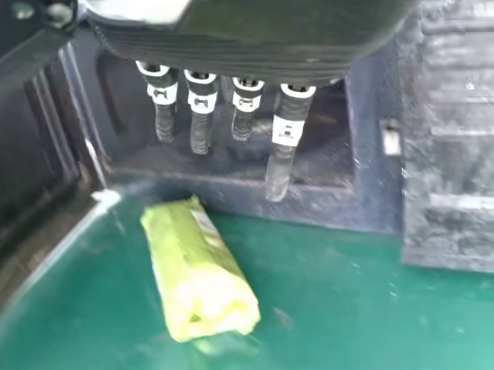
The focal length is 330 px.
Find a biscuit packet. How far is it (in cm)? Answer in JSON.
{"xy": [195, 269], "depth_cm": 18.5}
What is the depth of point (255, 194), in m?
0.278
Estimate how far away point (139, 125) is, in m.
0.316
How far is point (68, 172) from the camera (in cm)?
33.2
